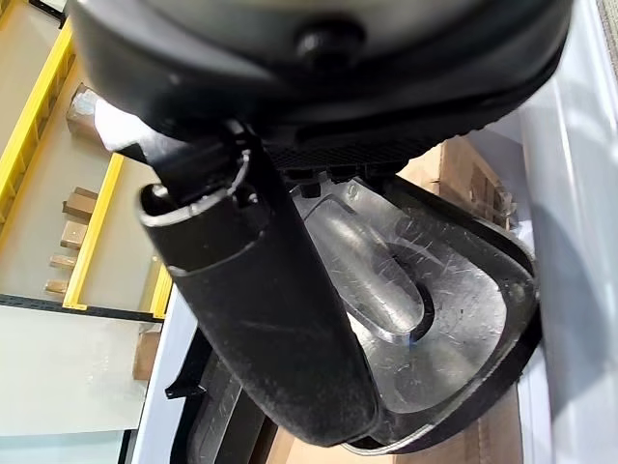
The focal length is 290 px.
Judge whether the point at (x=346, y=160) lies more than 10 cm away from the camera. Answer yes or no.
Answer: No.
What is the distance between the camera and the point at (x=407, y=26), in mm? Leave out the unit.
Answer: 43
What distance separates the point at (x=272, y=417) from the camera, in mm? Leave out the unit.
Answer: 87
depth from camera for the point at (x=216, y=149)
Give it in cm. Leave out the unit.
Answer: 5.6
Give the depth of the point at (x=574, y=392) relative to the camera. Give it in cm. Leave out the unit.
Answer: 9.1
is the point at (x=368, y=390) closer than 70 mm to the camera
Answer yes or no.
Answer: No.
